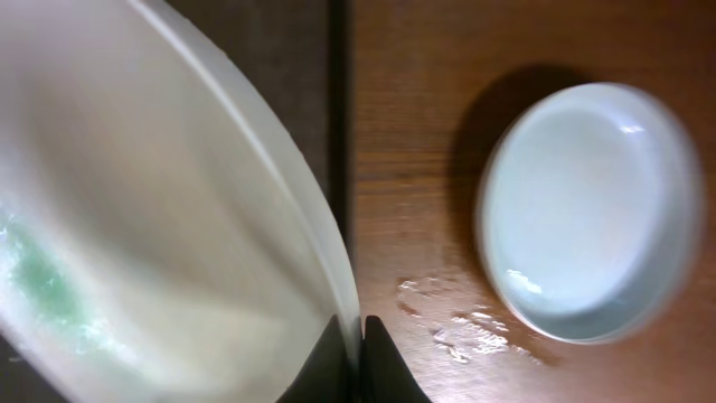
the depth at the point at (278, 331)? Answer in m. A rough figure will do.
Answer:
0.12 m.
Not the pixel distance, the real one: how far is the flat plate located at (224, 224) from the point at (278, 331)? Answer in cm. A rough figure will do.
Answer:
4 cm.
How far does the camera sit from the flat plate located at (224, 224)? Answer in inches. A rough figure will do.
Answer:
4 in.
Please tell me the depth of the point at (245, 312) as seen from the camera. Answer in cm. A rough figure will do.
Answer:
12 cm.
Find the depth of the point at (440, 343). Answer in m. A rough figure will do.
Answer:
0.26 m.
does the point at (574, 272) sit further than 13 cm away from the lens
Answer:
Yes.
